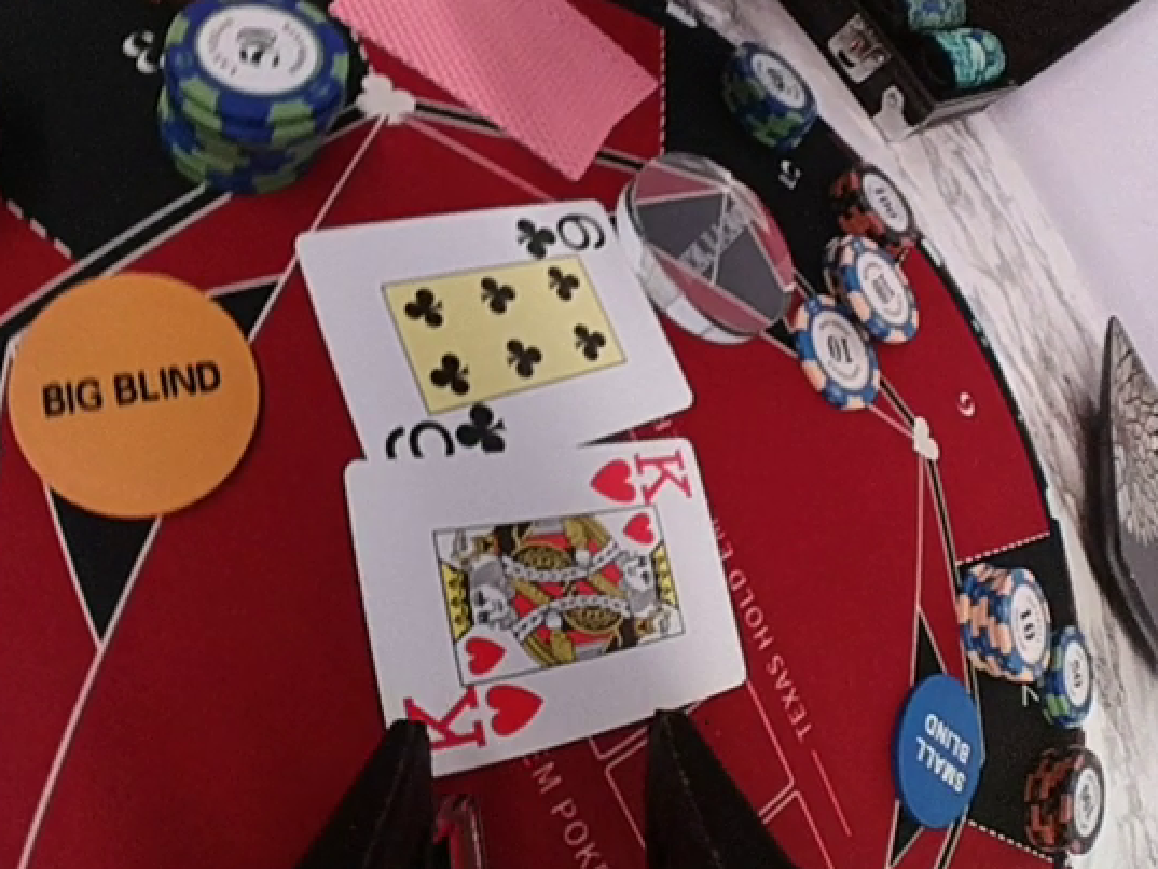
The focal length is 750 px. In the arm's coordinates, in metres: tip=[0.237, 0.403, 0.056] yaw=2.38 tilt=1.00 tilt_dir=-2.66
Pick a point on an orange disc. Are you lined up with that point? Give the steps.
Orange disc: pixel (134, 374)
Going straight down, the gripper lands at: (435, 742)
Gap right in the picture ~ -0.064 m
Gap up in the picture ~ 0.062 m
Picture right, in the arm's axes = (cos(yaw), sin(yaw)) = (cos(2.38), sin(2.38)) = (-0.724, 0.690)
Picture up, in the arm's axes = (-sin(yaw), cos(yaw)) = (-0.690, -0.724)
Move = gap right * picture right + gap up * picture up = -0.064 * (-0.724, 0.690) + 0.062 * (-0.690, -0.724) = (0.004, -0.089) m
Goal = tip + move = (0.237, 0.403) + (0.004, -0.089) = (0.241, 0.314) m
Distance to move = sqrt(0.004**2 + (-0.089)**2) = 0.089 m
Lined up (within 0.02 m)? 0.089 >= 0.02, so no
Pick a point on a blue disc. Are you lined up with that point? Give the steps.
Blue disc: pixel (941, 755)
Going straight down, the gripper lands at: (435, 742)
Gap right in the picture ~ 0.158 m
Gap up in the picture ~ -0.018 m
Picture right, in the arm's axes = (cos(yaw), sin(yaw)) = (cos(2.38), sin(2.38)) = (-0.724, 0.690)
Picture up, in the arm's axes = (-sin(yaw), cos(yaw)) = (-0.690, -0.724)
Move = gap right * picture right + gap up * picture up = 0.158 * (-0.724, 0.690) + (-0.018) * (-0.690, -0.724) = (-0.102, 0.122) m
Goal = tip + move = (0.237, 0.403) + (-0.102, 0.122) = (0.135, 0.525) m
Distance to move = sqrt((-0.102)**2 + 0.122**2) = 0.159 m
Lined up (within 0.02 m)? 0.159 >= 0.02, so no
